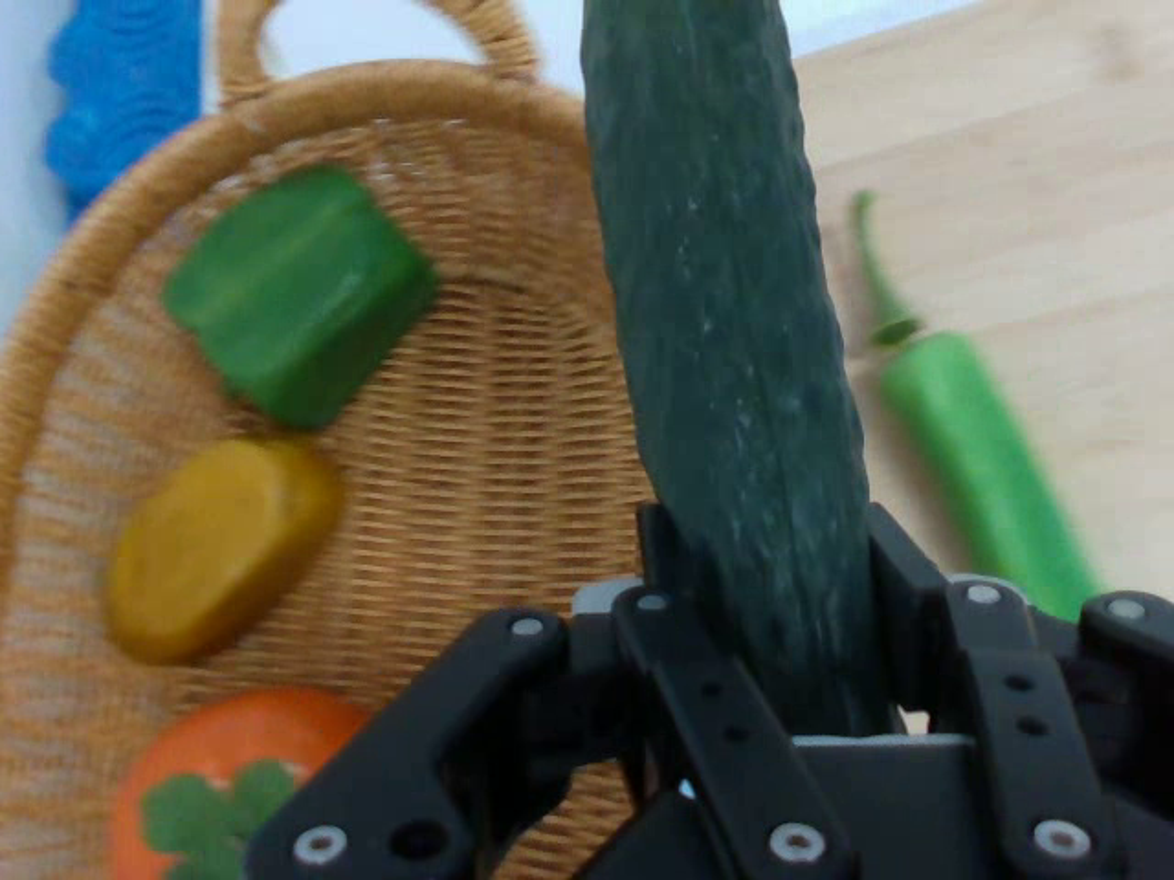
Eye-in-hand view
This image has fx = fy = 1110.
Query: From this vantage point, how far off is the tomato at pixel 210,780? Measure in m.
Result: 0.323 m
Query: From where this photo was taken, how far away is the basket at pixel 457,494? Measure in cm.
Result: 38.5 cm
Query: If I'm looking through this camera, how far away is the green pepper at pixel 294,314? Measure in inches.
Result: 13.6 in
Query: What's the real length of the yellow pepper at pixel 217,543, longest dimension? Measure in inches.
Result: 3.4 in
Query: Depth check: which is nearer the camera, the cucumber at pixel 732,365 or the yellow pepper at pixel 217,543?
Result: the cucumber
